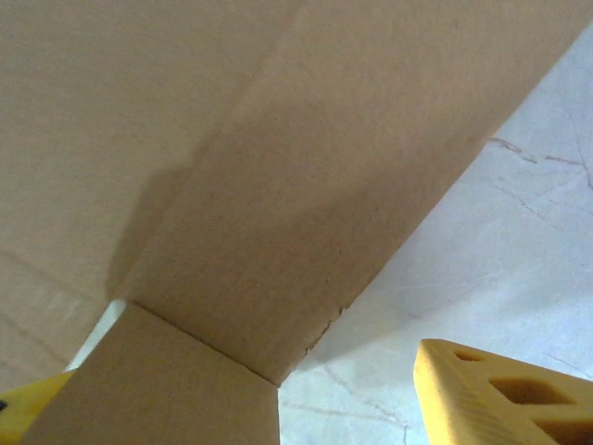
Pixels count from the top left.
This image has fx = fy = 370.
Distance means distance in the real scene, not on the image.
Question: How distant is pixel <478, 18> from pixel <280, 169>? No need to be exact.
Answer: Approximately 5 centimetres.

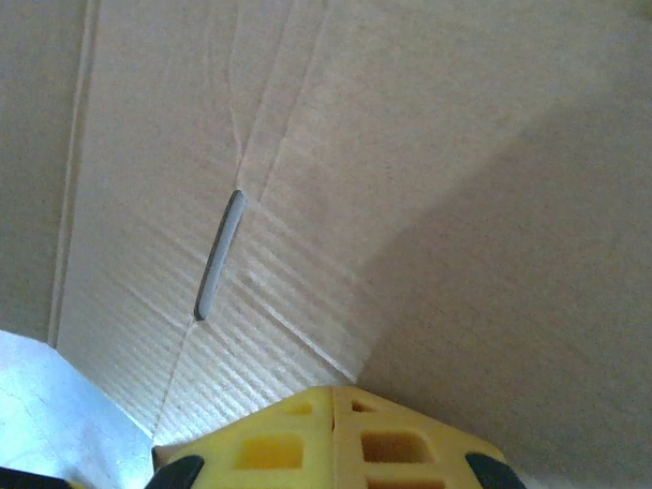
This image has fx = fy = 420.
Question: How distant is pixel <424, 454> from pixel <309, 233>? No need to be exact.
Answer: Approximately 5 centimetres.

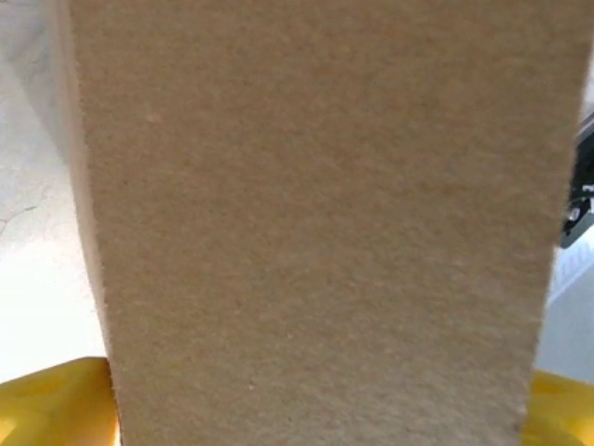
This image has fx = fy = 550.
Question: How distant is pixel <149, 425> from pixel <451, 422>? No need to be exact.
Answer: Approximately 4 centimetres.

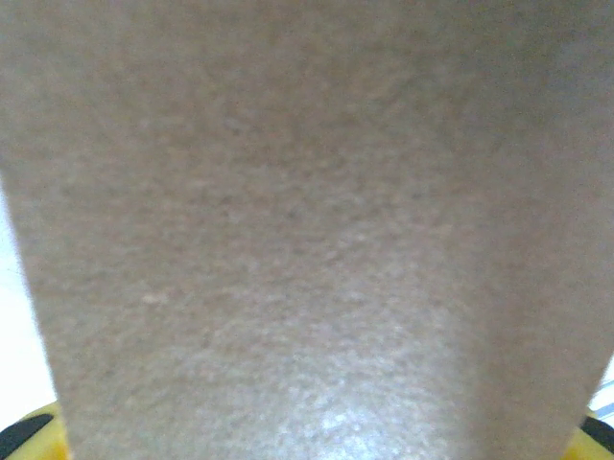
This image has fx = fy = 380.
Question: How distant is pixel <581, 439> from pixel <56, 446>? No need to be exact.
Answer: Approximately 8 centimetres.

